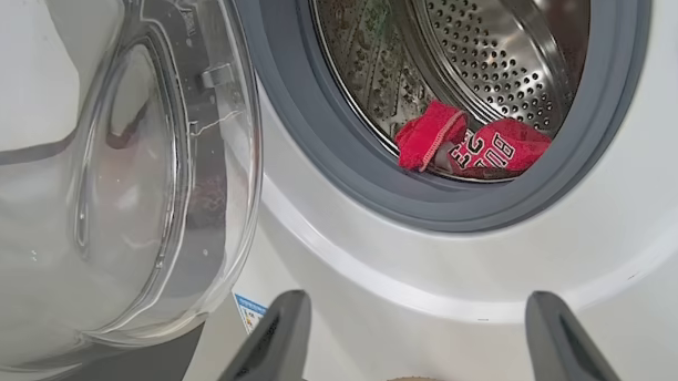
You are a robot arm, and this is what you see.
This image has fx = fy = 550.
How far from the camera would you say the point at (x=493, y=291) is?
The point at (x=493, y=291) sits about 45.1 cm away.
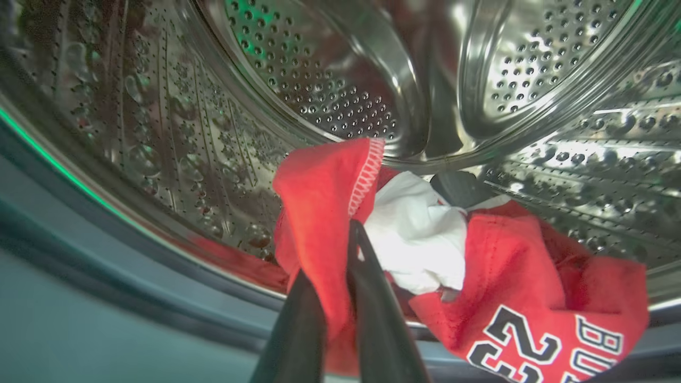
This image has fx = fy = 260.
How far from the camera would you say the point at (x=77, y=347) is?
The point at (x=77, y=347) sits about 11.0 cm away.
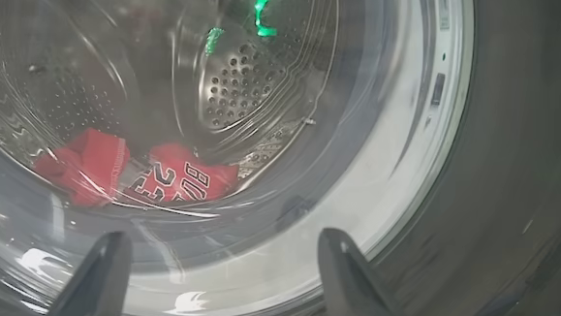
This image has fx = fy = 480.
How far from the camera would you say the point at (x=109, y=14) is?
The point at (x=109, y=14) sits about 32.6 cm away.
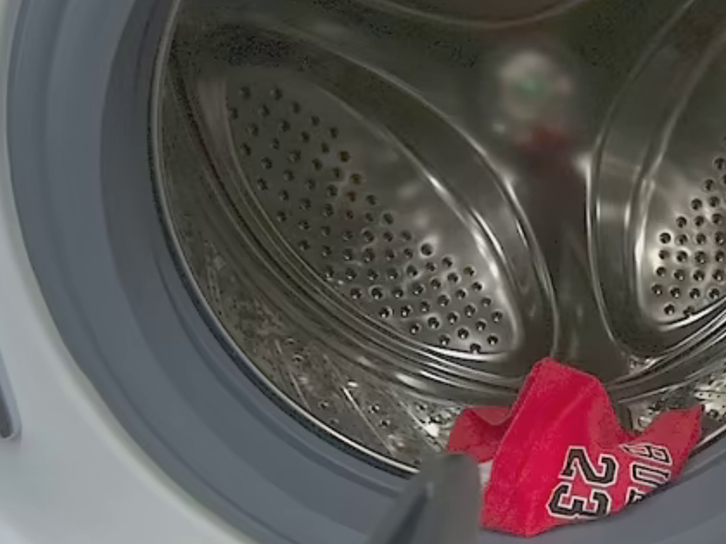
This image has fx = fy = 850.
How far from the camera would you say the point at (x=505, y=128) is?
The point at (x=505, y=128) sits about 65.6 cm away.
